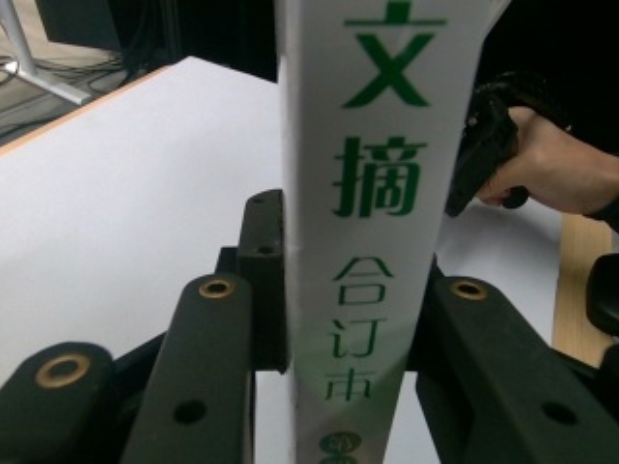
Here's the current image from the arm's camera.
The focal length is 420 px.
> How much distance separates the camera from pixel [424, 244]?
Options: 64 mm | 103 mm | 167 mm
64 mm
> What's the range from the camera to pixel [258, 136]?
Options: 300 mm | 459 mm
459 mm
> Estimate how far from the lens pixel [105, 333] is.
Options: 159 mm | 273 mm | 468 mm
273 mm
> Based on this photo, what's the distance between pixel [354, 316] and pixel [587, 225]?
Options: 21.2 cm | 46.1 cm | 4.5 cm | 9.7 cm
46.1 cm
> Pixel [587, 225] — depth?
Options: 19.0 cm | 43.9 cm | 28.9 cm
43.9 cm
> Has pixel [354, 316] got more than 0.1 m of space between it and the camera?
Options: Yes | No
No
